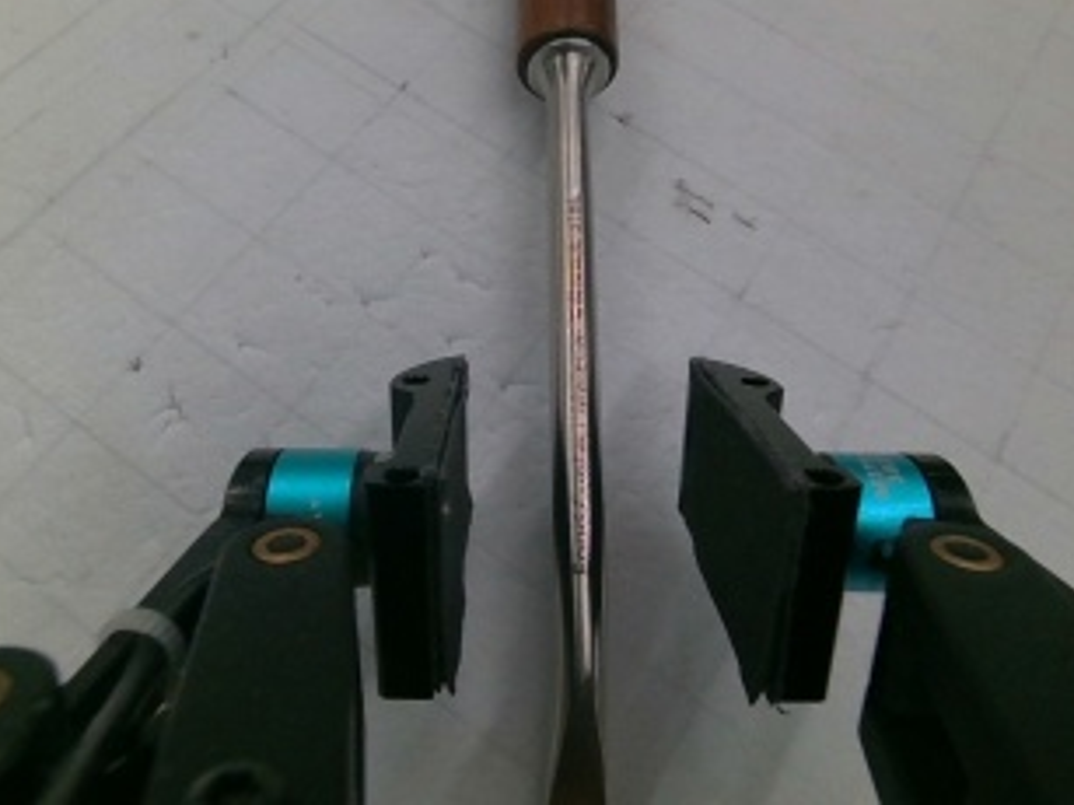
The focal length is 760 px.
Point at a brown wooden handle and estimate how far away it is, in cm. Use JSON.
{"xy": [582, 8], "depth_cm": 11.3}
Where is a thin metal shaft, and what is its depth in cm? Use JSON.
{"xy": [568, 68], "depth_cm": 11.3}
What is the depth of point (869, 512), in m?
0.075
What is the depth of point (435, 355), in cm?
12.0
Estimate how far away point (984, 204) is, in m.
0.139
